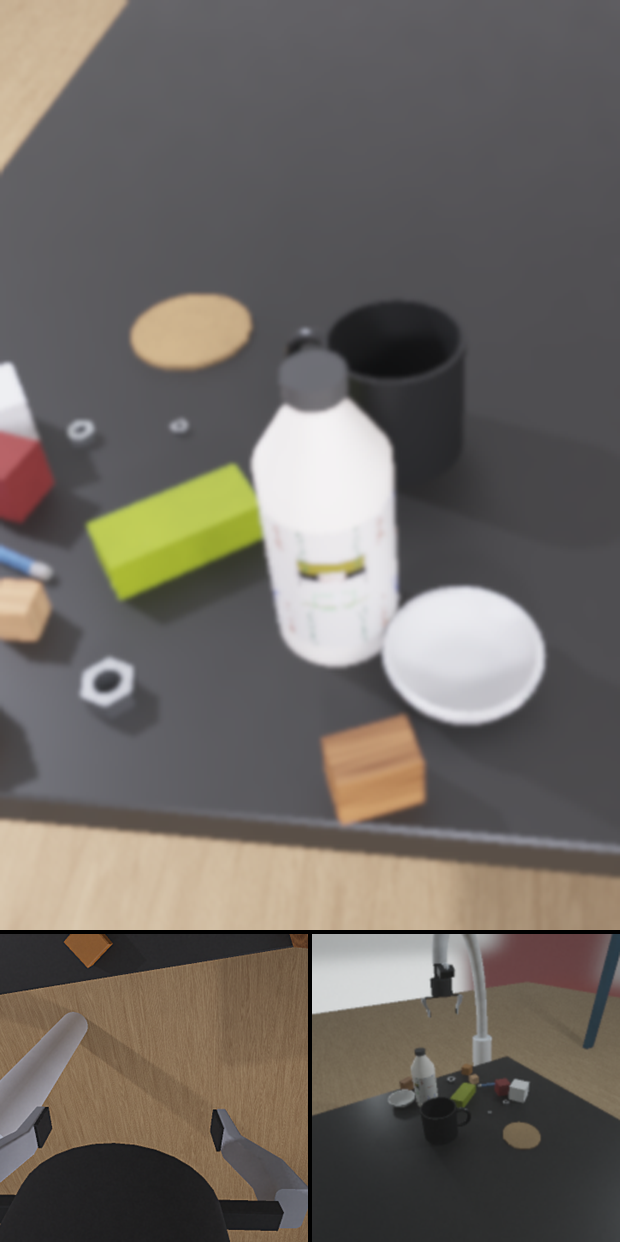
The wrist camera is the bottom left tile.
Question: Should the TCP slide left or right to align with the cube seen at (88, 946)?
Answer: left

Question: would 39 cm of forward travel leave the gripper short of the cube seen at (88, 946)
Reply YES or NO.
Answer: NO

